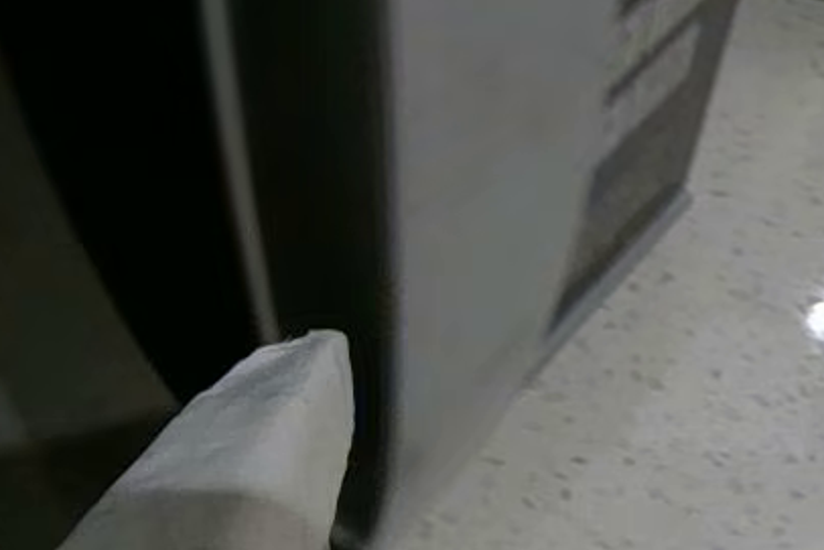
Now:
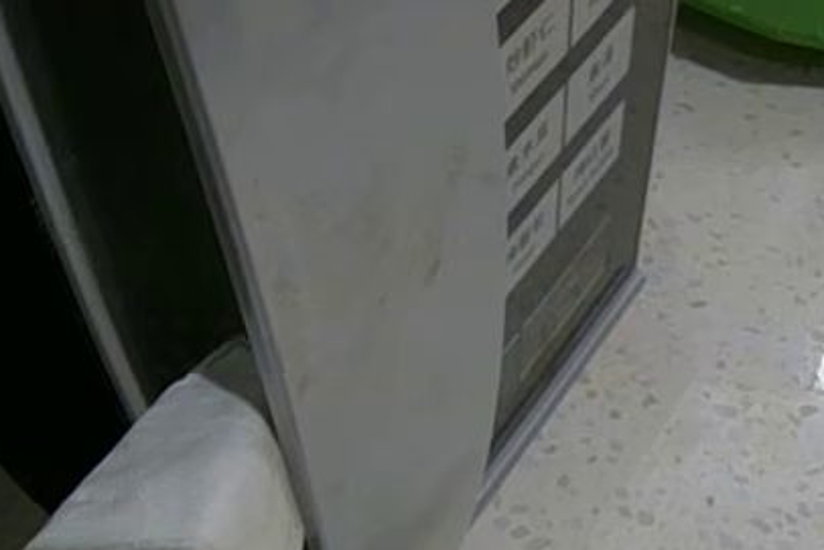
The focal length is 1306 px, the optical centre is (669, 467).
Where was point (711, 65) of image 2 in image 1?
out of view
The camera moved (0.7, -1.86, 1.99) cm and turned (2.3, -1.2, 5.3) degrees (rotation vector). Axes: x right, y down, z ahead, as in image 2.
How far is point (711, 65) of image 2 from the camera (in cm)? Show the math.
In image 1: out of view, so can't triangulate
Estimated depth ≈ 36.2 cm
